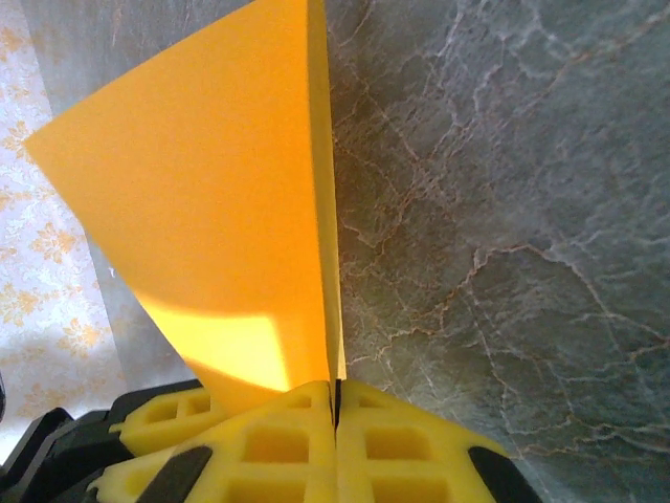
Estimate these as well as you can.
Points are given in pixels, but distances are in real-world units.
### What is the distance between the spot at <334, 190> and the spot at <26, 244>, measured point to point? Use a full sentence.
The distance from the spot at <334, 190> to the spot at <26, 244> is 60.8 cm.

### The spot at <221, 425> is how far from the camera? Use a full sentence.
The scene depth at the spot at <221, 425> is 7.1 cm.

### what depth is the spot at <490, 219> at
Use a full sentence.
In this image, the depth of the spot at <490, 219> is roughly 7.9 cm.

